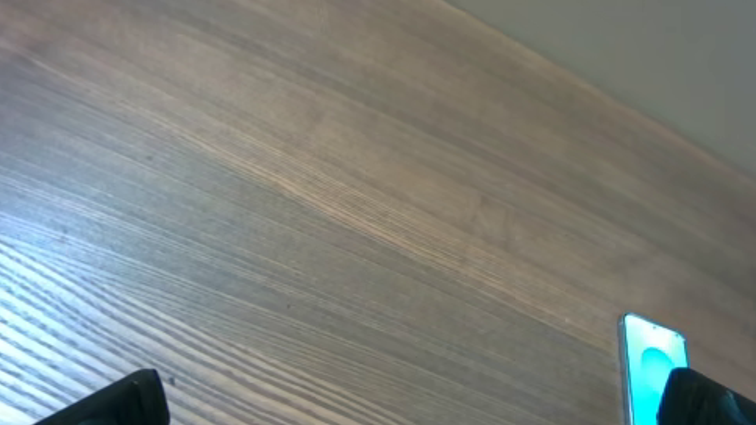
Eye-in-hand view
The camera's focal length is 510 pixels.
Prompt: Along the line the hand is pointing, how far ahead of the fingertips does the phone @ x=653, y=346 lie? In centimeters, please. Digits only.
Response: 28.3

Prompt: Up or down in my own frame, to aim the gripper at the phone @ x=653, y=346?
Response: down

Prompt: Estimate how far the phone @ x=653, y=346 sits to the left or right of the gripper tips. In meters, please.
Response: right by 0.211

